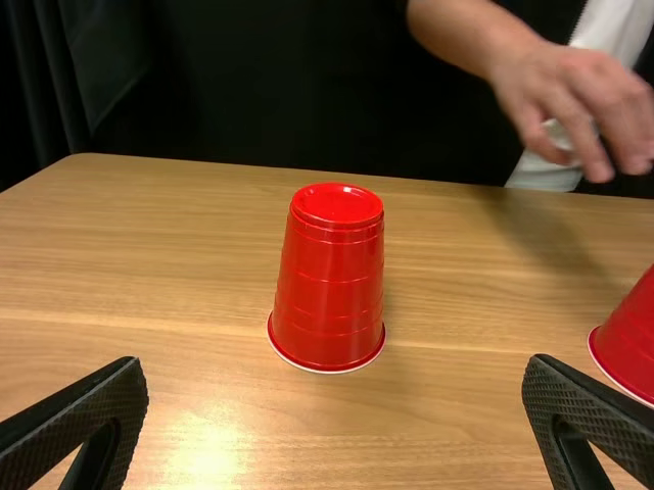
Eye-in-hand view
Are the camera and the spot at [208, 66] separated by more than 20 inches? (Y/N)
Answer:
Y
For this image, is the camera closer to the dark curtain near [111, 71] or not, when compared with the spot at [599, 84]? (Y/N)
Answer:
N
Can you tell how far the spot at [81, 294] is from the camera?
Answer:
Approximately 13 inches.
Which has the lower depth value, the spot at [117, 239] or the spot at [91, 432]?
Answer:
I'd say the spot at [91, 432].
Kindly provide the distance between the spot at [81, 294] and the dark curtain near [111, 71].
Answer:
approx 18 inches
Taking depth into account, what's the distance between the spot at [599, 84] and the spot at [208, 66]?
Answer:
The distance is about 21 inches.
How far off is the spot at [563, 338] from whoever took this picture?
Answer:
It's 13 inches away.
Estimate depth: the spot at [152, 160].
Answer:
The camera is 24 inches from the spot at [152, 160].
